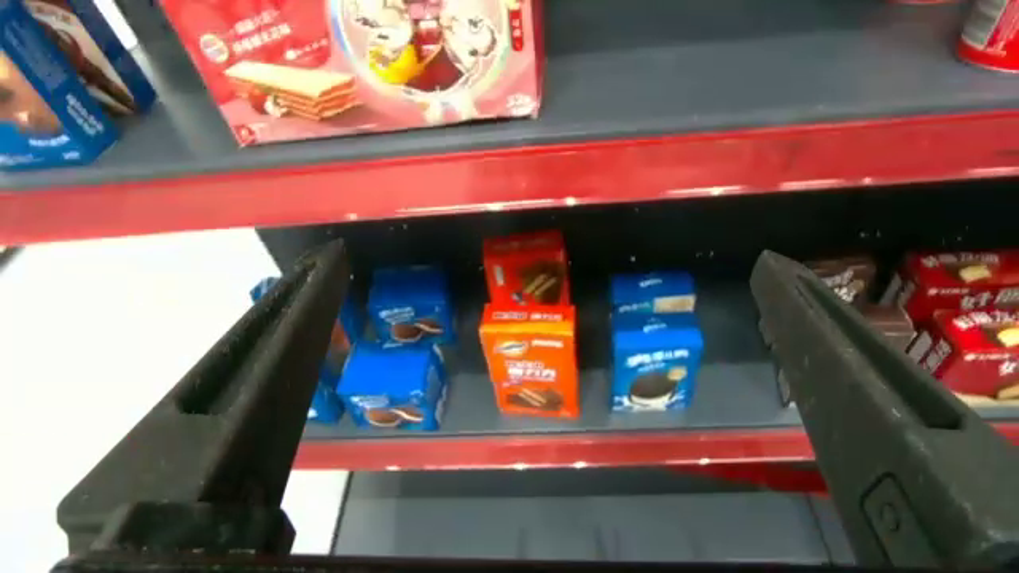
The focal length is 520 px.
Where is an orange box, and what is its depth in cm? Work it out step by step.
Location: (529, 344)
Edges: (486, 360), (575, 360)
Apparent size = 575 - 486 = 89 px
Actual size ≈ 10.2 cm
Distance = focal length × actual size / apparent size = 520 × 10.2 / 89 = 59.6 cm
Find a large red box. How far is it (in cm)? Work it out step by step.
Location: (320, 69)
Edges: (201, 72), (542, 72)
Apparent size = 542 - 201 = 341 px
Actual size ≈ 22.8 cm
Distance = focal length × actual size / apparent size = 520 × 22.8 / 341 = 34.8 cm
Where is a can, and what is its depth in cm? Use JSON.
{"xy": [989, 40], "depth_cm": 34.2}
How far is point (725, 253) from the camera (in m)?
0.838
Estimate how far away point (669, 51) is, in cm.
42.1
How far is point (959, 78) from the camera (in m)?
0.349
